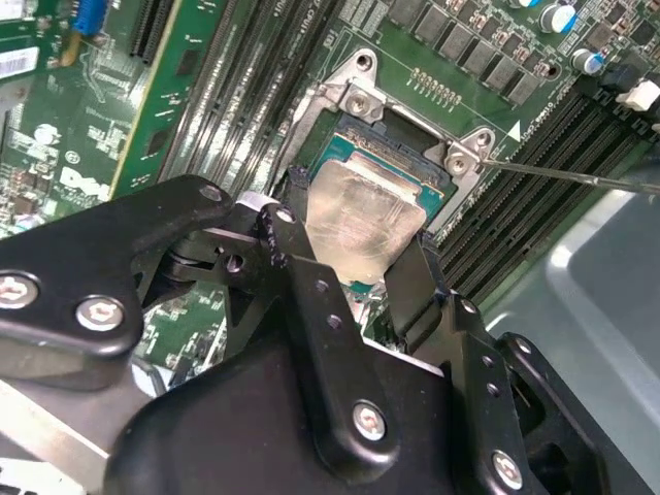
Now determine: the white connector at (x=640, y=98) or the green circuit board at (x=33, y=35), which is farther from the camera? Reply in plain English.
I think the white connector.

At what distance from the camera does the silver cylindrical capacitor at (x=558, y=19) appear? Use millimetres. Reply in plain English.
About 131 mm.

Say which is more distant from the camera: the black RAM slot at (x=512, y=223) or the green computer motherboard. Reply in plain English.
Farther: the black RAM slot

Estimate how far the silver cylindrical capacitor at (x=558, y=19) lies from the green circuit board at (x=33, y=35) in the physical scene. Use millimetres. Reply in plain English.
158 mm or so.

